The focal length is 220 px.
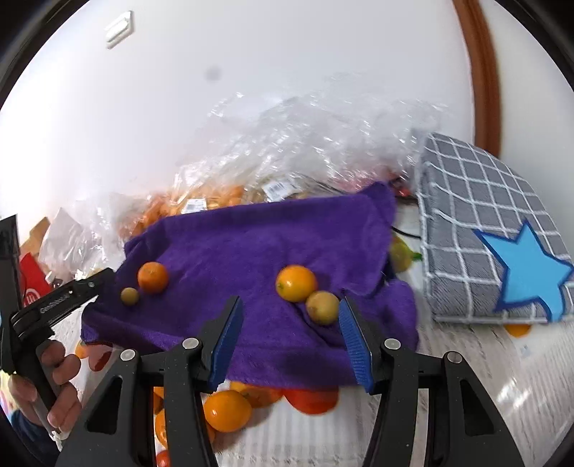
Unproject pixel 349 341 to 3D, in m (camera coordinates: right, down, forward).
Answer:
(0.026, 0.044, 0.090)

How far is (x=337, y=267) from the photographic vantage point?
0.718 ft

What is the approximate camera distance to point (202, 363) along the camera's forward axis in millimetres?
67

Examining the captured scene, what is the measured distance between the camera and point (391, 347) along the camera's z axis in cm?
7.1

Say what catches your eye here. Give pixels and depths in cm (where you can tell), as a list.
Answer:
- blue star (502, 252)
- small yellow fruit (322, 307): 16.2 cm
- yellow-orange fruit (296, 283): 18.1 cm
- towel (251, 244): 27.9 cm

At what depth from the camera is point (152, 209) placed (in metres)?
0.393

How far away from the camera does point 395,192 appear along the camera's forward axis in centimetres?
30.2

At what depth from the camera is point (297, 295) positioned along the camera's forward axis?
0.180 meters

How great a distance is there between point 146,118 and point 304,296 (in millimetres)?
510

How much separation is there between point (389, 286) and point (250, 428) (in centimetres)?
14.9

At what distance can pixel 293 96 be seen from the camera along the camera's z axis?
35.7 cm

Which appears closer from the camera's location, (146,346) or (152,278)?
(146,346)

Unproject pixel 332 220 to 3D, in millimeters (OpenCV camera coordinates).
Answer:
(52, -30, 271)

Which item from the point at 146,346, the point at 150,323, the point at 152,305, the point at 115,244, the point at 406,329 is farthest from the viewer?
the point at 115,244

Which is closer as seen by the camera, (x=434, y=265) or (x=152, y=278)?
(x=434, y=265)

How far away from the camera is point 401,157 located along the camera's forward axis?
0.247m

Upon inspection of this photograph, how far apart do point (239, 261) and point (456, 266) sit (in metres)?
0.234

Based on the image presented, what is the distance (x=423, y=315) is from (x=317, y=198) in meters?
0.188
